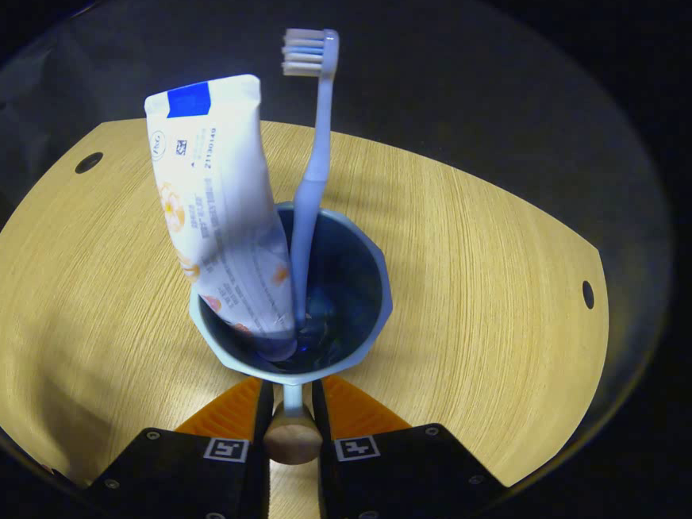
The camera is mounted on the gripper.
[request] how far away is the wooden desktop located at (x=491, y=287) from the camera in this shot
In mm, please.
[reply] ~265 millimetres
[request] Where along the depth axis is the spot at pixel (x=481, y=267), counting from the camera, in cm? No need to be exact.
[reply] ~27 centimetres
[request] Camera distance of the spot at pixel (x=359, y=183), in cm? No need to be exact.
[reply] ~29 centimetres
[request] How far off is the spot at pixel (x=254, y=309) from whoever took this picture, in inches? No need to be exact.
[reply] ~3 inches
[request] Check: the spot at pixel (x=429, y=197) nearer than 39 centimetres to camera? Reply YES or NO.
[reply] YES
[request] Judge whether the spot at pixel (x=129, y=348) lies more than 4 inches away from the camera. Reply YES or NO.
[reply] YES
